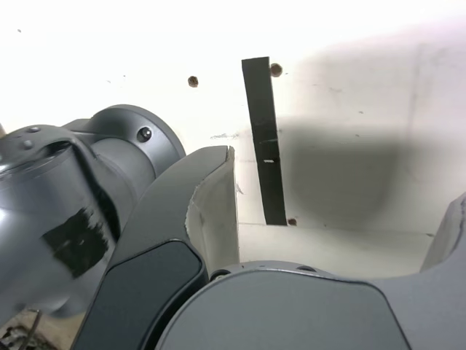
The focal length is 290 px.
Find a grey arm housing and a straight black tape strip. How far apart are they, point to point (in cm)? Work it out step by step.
Grey arm housing: pixel (43, 211), depth ≈ 15.5 cm
Straight black tape strip: pixel (263, 139), depth ≈ 22.8 cm
Gap across the image ≈ 13.8 cm
Depth gap = 22.8 - 15.5 = 7.3 cm
Distance = √(gap across the image² + depth gap²) = √(13.8² + 7.3²) = 15.6 cm
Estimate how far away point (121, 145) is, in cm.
23.1
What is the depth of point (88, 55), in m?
0.232
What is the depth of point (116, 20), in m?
0.211
